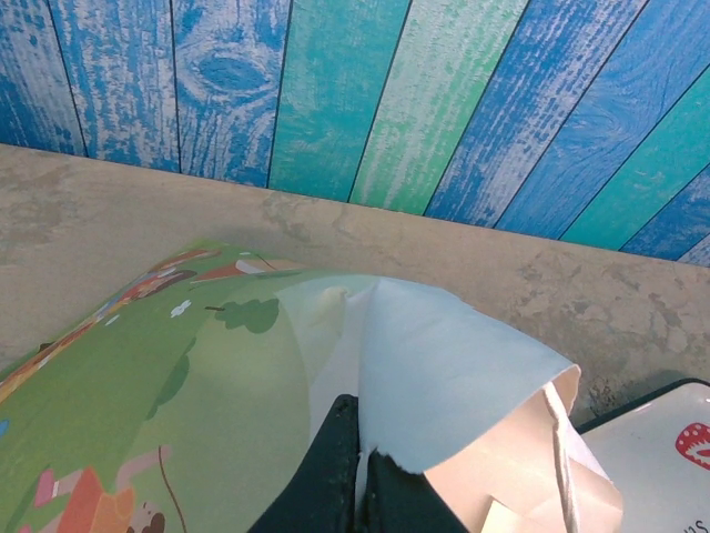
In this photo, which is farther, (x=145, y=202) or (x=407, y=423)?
(x=145, y=202)

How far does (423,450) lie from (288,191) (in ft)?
1.498

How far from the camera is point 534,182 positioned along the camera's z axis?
1.635 feet

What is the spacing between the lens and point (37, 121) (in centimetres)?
42.6

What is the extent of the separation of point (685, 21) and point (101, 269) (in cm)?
54.2

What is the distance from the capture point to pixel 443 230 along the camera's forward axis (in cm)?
50.4

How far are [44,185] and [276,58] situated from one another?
24.9cm

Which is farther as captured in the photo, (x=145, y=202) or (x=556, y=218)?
(x=556, y=218)

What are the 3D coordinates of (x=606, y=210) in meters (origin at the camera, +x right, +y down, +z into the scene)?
(0.308, -0.070, 0.531)

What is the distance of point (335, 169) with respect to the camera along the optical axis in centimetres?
48.0

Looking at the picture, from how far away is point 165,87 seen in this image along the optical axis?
40.4 centimetres

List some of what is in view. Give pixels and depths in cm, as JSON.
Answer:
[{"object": "flimsy paper bag", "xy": [444, 355], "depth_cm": 8.7}]

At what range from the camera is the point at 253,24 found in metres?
0.364

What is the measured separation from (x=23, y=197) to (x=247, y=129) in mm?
213

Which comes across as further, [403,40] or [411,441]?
[403,40]

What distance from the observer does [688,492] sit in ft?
1.220

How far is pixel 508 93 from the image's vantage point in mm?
415

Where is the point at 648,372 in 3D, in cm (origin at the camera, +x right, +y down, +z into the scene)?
(30.6, 11.1, 44.9)
